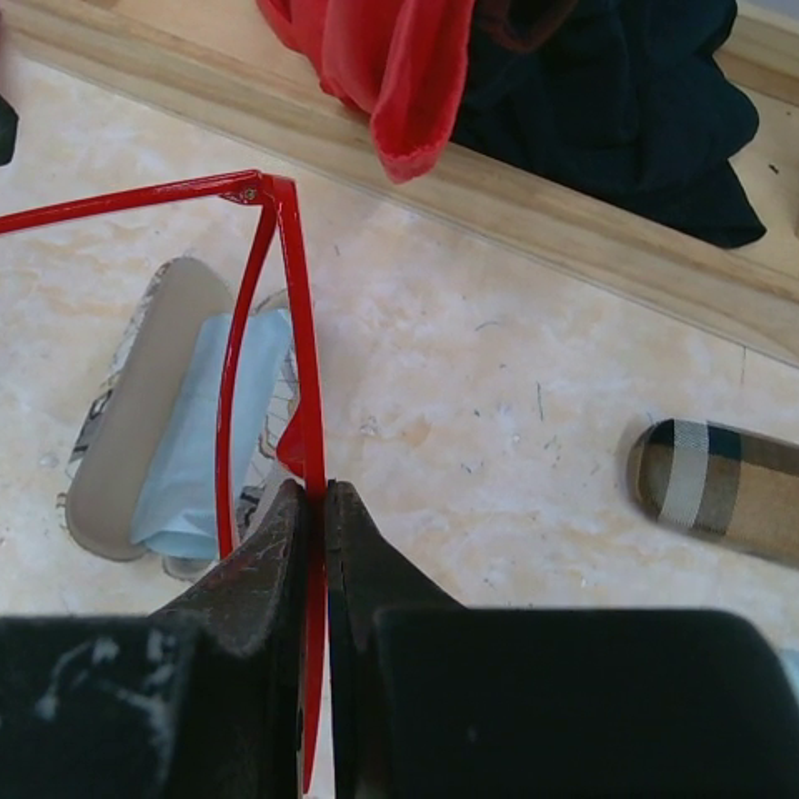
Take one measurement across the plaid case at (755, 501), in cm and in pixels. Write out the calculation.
Real size ≈ 5.9 cm
Edge pixels: (741, 549), (773, 440)
Size in the image = √((773 − 741)² + (549 − 440)²) = 114 px
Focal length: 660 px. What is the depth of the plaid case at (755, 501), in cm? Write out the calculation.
Depth = focal length × real size ÷ size in the image = 660 × 5.9 ÷ 114 = 34.2 cm
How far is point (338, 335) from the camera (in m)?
0.384
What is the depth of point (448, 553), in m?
0.340
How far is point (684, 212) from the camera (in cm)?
40.5
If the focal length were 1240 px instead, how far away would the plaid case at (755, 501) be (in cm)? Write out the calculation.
Depth = focal length × real size ÷ size in the image = 1240 × 5.9 ÷ 114 = 64.2 cm
